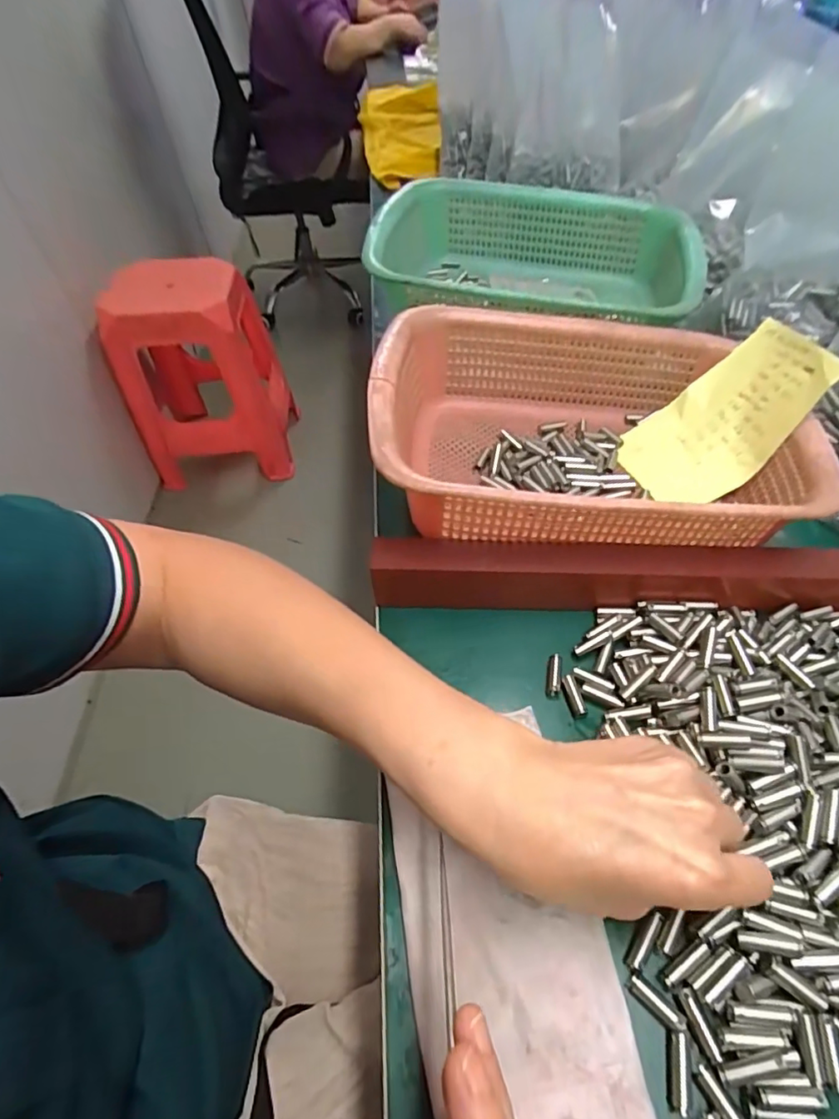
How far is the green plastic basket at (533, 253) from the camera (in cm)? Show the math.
Opposite edges: (361, 255), (704, 249)
Actual size: about 34.9 cm
Apparent size = sqrt((704 - 361)^2 + (255 - 249)^2) = 343 px
Focal length: about 530 px
Depth = focal length * actual size / apparent size = 530 * 34.9 / 343 = 53.9 cm
